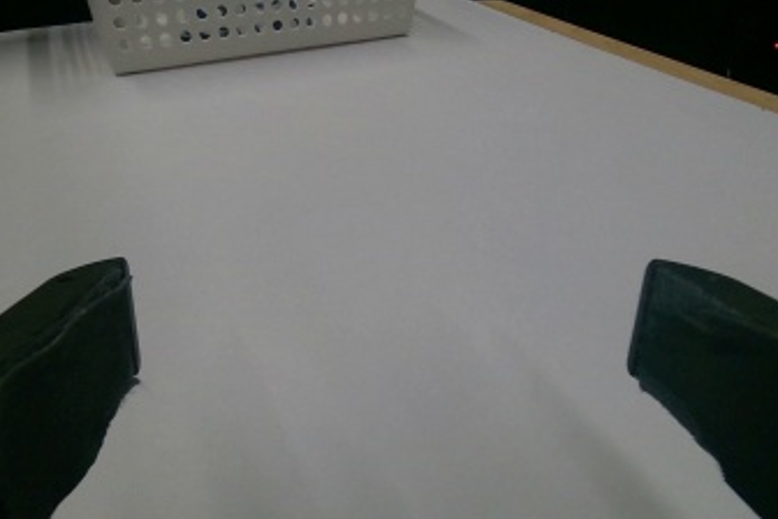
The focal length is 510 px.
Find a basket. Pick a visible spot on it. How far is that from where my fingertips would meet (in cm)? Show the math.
Where the fingertips would meet: at (376, 270), depth ~ 11.2 cm
Basket: at (241, 8), depth ~ 38.8 cm
Forward = object depth - fingertip depth = 38.8 - 11.2 = 27.6 cm
Right of the fingertips ~ -8.2 cm
Down from the fingertips ~ -18.7 cm
Straight-line distance = sqrt(forward**2 + right**2 + down**2) = sqrt(27.6**2 + (-8.2)**2 + (-18.7)**2) = 34.3 cm
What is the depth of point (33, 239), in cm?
23.3
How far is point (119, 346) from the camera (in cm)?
8.2
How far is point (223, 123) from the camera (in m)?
0.33
